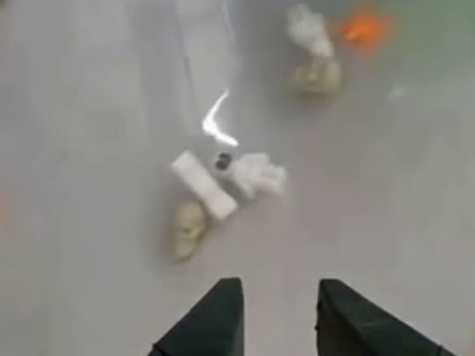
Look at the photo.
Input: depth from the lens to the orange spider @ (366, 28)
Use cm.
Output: 26.2 centimetres
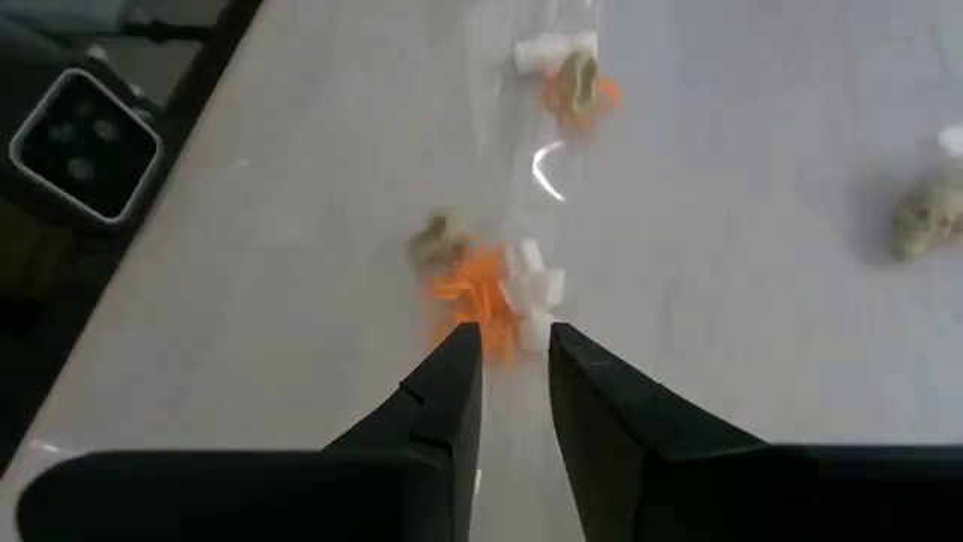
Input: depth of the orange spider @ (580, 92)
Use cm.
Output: 18.9 centimetres
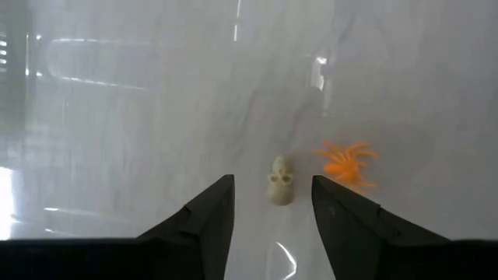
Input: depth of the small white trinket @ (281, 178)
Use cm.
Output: 13.2 centimetres
